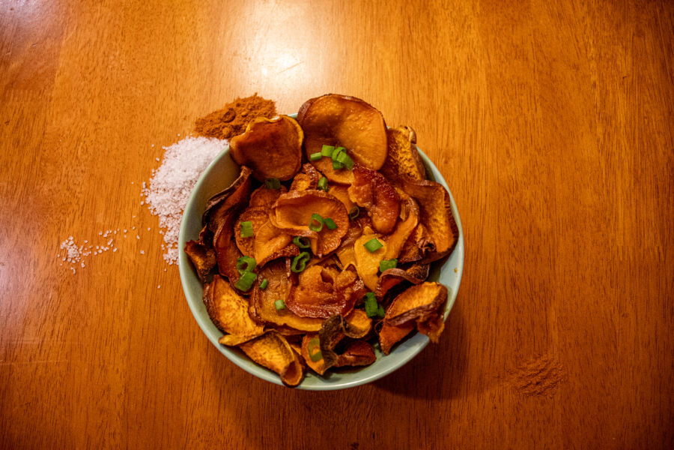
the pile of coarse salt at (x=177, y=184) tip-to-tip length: 84 mm.
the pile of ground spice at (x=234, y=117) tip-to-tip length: 57 mm.
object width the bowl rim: 147 mm.
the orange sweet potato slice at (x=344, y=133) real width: 56 mm.
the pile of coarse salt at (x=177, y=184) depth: 417 mm.
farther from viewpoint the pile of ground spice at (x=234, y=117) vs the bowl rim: The pile of ground spice.
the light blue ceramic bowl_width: 152 mm.
